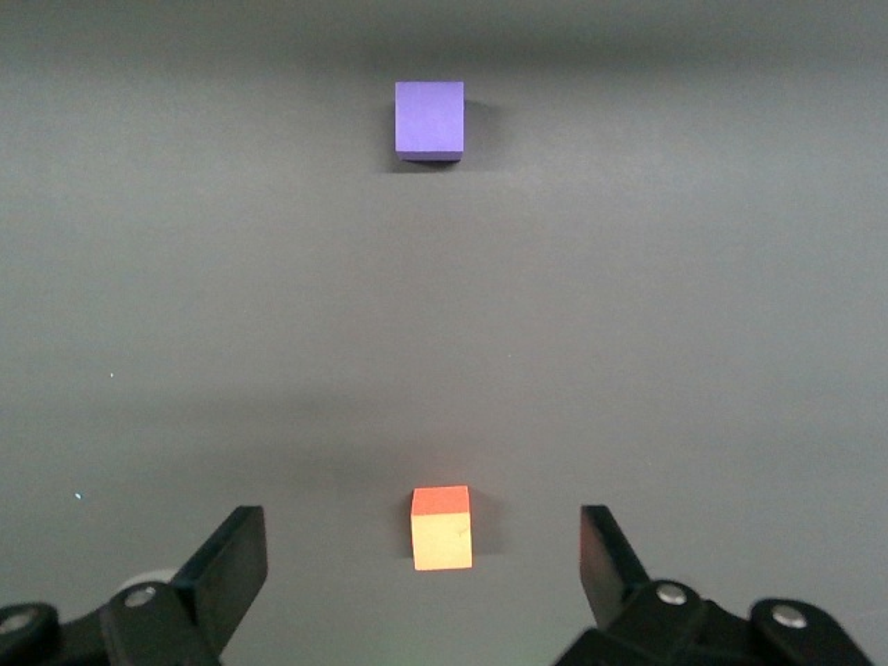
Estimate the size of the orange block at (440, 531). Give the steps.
True size: about 8.4 cm
Edges: (438, 487), (443, 569)
Apparent size = sqrt((443 - 438)^2 + (569 - 487)^2) = 82 px
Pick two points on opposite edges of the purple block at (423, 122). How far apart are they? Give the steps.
True size: about 6.4 cm
Edges: (394, 122), (465, 122)
Apparent size = 465 - 394 = 71 px
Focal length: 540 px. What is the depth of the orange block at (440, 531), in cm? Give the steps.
Distance from the camera = focal length * true size / apparent size = 540 * 8.4 / 82 = 55.3 cm
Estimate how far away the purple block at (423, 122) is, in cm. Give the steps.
Distance from the camera = focal length * true size / apparent size = 540 * 6.4 / 71 = 48.7 cm
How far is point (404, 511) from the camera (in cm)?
61.3
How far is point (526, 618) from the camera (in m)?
0.638
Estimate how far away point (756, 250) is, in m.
0.562
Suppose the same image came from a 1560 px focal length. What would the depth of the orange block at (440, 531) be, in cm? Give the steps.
Distance from the camera = focal length * true size / apparent size = 1560 * 8.4 / 82 = 159.8 cm
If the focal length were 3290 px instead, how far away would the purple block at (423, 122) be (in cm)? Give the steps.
Distance from the camera = focal length * true size / apparent size = 3290 * 6.4 / 71 = 296.6 cm
